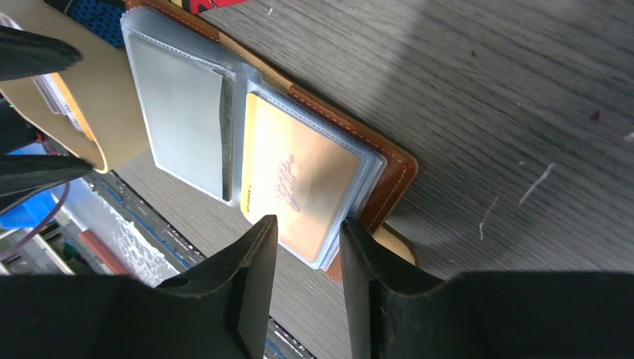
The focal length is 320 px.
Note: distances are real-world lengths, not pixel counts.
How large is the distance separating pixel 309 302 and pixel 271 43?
18.1cm

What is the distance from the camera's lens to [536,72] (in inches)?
3.12

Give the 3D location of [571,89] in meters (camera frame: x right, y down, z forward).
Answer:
(0.062, -0.023, 0.077)

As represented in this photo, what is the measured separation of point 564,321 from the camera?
0.031 meters

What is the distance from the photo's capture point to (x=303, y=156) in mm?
132

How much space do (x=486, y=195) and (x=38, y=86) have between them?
30.9cm

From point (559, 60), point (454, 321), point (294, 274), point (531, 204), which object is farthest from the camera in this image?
point (294, 274)

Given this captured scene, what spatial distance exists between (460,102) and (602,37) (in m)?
0.033

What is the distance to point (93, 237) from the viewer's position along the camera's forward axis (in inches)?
30.20

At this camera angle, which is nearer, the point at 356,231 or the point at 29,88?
the point at 356,231

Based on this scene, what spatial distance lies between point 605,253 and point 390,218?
69 mm

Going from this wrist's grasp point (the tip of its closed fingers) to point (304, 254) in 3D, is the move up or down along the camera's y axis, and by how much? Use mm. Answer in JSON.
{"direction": "down", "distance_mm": 20}

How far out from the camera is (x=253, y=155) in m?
0.150

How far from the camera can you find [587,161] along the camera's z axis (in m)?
0.083

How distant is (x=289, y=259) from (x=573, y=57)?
0.183 metres

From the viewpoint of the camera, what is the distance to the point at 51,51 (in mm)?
139

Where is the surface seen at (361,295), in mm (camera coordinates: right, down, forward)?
(12, 28, 81)

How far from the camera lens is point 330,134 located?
0.119 meters

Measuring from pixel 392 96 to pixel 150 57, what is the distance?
0.109 meters

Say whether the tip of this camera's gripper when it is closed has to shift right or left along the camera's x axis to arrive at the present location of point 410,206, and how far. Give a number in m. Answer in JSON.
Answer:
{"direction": "right", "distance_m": 0.041}

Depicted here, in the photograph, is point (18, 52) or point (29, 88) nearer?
point (18, 52)

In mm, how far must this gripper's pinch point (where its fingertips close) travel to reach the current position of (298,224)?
12

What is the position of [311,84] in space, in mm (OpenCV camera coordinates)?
(-1, -38, 124)

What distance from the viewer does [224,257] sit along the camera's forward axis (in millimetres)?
93

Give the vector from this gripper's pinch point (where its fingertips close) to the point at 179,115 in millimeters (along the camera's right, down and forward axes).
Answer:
(-63, -52, 10)

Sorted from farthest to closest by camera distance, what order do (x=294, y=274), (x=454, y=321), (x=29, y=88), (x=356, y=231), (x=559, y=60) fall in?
1. (x=29, y=88)
2. (x=294, y=274)
3. (x=356, y=231)
4. (x=559, y=60)
5. (x=454, y=321)

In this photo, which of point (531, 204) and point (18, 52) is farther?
point (18, 52)
